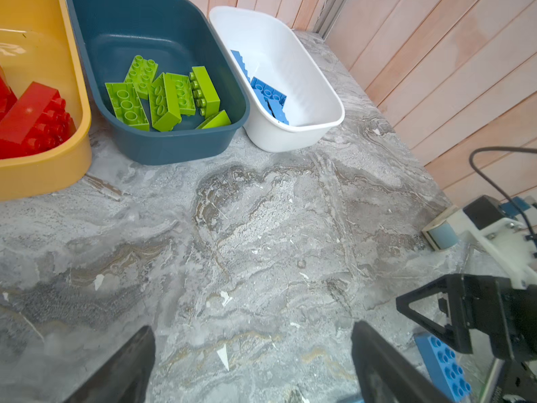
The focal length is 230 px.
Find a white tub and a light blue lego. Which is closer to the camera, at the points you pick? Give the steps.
White tub: at (276, 59), depth ≈ 43.4 cm
Light blue lego: at (439, 357), depth ≈ 27.7 cm
Compare the depths: 27.7 < 43.4
Closer: light blue lego
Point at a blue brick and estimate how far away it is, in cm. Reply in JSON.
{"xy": [274, 105], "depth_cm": 35.2}
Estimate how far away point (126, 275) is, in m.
0.215
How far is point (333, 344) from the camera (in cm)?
25.8
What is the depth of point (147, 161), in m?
0.257
